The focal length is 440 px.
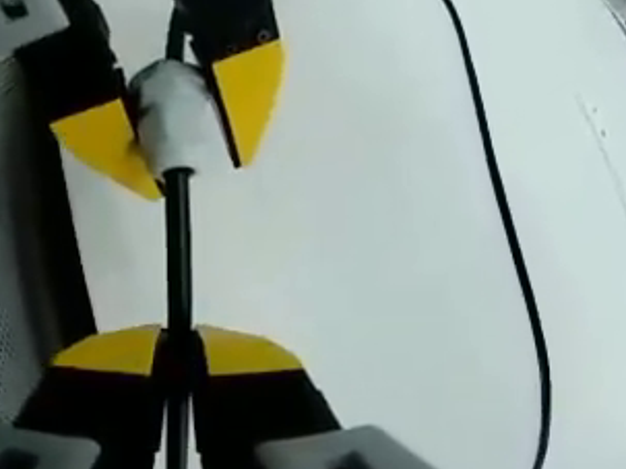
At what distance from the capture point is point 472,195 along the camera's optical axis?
1.037 feet

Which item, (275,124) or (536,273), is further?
(536,273)

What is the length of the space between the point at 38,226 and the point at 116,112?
12.5 cm

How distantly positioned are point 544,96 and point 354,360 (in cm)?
37.4

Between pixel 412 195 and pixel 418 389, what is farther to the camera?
pixel 412 195

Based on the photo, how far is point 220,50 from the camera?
101mm

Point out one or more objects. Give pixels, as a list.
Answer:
- black cable [176, 257]

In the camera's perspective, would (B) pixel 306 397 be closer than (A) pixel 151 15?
Yes

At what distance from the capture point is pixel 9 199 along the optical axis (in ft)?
0.57

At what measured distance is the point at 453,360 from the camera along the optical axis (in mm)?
267

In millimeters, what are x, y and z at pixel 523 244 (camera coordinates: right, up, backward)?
(174, -17, -330)

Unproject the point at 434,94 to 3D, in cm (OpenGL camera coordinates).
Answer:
(10.3, 10.7, -33.4)

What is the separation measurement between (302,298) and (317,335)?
0.071 ft

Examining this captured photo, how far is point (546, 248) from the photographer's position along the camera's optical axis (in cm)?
34.4

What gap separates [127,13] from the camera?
9.09 inches

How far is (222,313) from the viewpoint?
21.0cm

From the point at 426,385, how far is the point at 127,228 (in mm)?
196

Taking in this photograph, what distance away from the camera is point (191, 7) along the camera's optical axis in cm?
9.1
